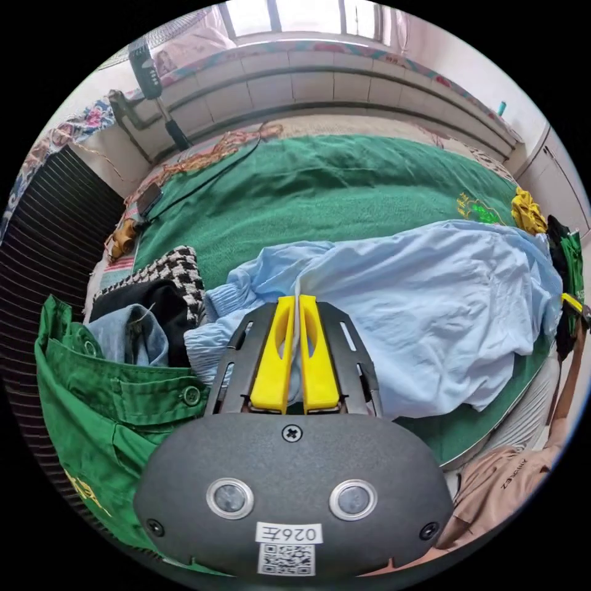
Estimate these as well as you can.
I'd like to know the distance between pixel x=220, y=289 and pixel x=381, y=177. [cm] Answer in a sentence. The distance of pixel x=220, y=289 from pixel x=381, y=177 is about 54.4 centimeters.
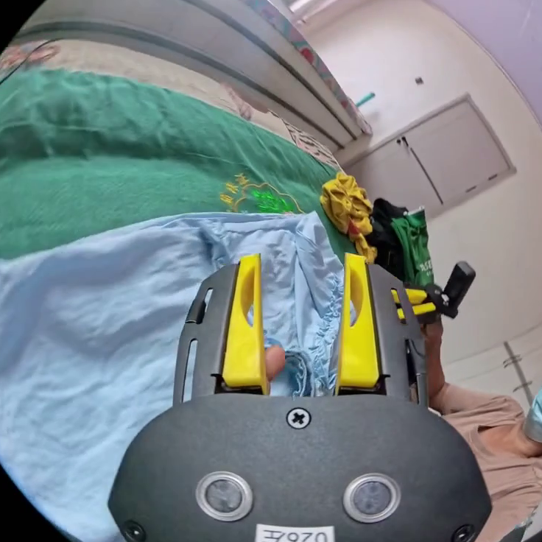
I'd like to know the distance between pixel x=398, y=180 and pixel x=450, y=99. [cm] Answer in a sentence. The distance of pixel x=398, y=180 from pixel x=450, y=99 is about 169.2 centimeters.
